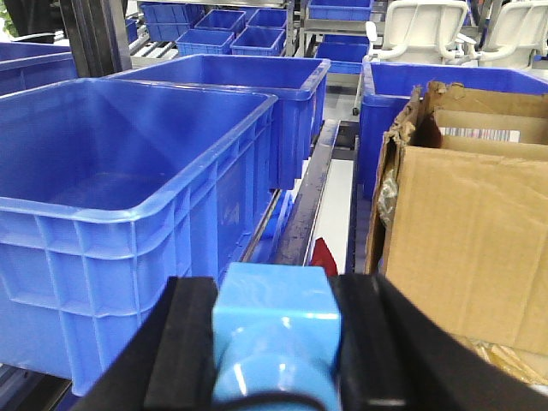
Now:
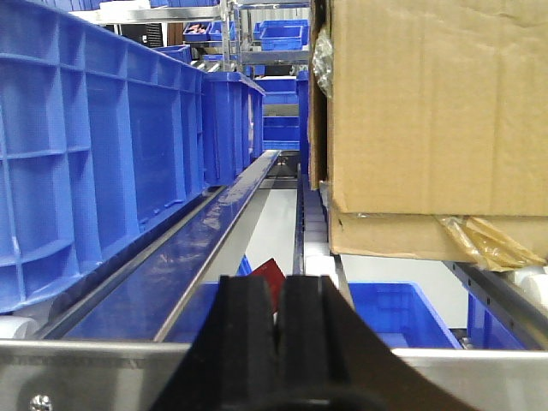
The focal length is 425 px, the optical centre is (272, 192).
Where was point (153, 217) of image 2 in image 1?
[228, 262]
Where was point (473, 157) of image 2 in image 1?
[507, 303]
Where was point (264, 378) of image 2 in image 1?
on the gripper
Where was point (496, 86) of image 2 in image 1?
[540, 255]
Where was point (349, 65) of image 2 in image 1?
[410, 212]
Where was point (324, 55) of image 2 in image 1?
[388, 196]
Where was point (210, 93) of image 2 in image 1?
[278, 111]
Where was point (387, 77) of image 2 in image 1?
[442, 228]
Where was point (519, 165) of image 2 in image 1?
[547, 317]
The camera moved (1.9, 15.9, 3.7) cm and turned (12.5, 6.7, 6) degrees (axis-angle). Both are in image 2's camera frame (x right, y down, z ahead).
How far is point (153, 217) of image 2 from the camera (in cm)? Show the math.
Same point in image 1: (228, 262)
Lens distortion: small
Corrected for the turn = (228, 262) rotated by (-12.5, -6.7, -6) degrees = (186, 372)
Shift in y = 372 - 217 = 155 px
Pixels from centre = 372 - 192 = 180 px
Depth = (focal length * move down - pixels from centre * move ahead) / shift = (425 * 15.9 - 180 * 3.7) / 155 = (6757.5 - 666) / 155 = 6091.5 / 155 = 39.3 cm
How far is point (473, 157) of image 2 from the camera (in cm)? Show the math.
Same point in image 1: (507, 303)
Lens distortion: small
Corrected for the turn = (507, 303) rotated by (-12.5, -6.7, -6) degrees = (476, 375)
Shift in y = 375 - 157 = 218 px
Pixels from centre = 375 - 192 = 183 px
Depth = (focal length * move down - pixels from centre * move ahead) / shift = (425 * 15.9 - 183 * 3.7) / 218 = (6757.5 - 677.1) / 218 = 6080.4 / 218 = 27.9 cm
